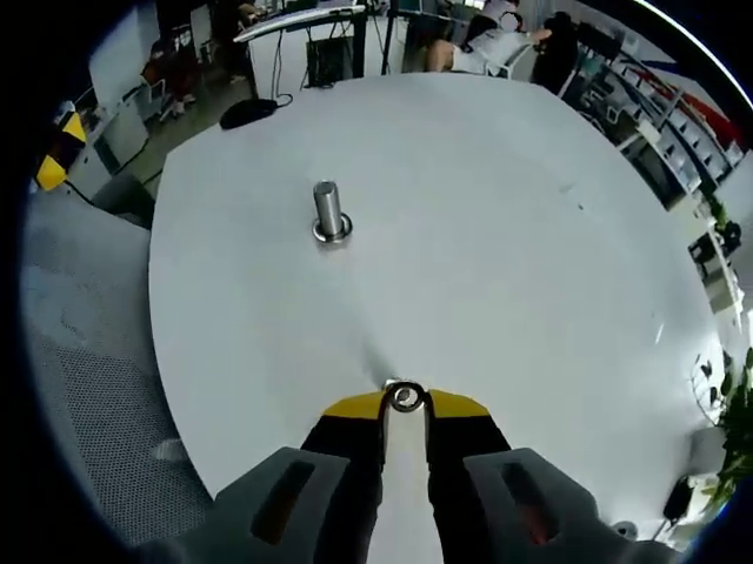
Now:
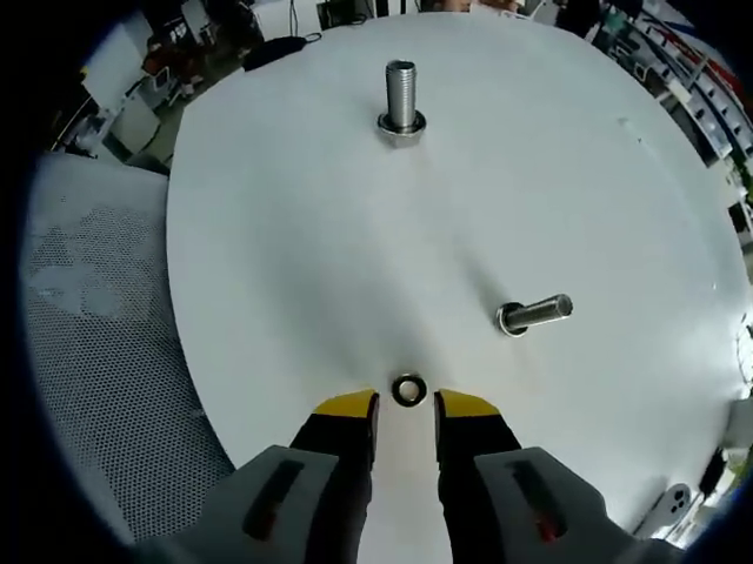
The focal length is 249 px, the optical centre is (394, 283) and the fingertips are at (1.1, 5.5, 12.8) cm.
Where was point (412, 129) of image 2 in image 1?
[340, 236]
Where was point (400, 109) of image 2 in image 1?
[328, 222]
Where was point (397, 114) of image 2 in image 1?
[326, 225]
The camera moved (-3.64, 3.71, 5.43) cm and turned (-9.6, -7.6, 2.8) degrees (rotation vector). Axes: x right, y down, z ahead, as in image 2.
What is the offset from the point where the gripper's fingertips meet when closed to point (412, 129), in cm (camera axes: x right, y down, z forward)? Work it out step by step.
In image 1: (340, 236)
Lens distortion: too large to triangulate
Depth by eye ≈ 15.8 cm
Right of the camera ≈ 1.3 cm
Down from the camera ≈ -11.3 cm
From the fingertips = (right, down, depth) - fingertips = (1.3, -11.3, 15.8) - (1.1, 5.5, 12.8) = (0.2, -16.8, 3.0) cm
Would closing now pinch that exact spot? no
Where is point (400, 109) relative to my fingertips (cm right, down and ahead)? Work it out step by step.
In image 1: (328, 222)
Lens distortion: too large to triangulate
Depth by eye ≈ 14.2 cm
Right of the camera ≈ 0.5 cm
Down from the camera ≈ -12.0 cm
From the fingertips = (right, down, depth) - fingertips = (0.5, -12.0, 14.2) - (1.1, 5.5, 12.8) = (-0.6, -17.5, 1.4) cm
Would closing now pinch that exact spot? no
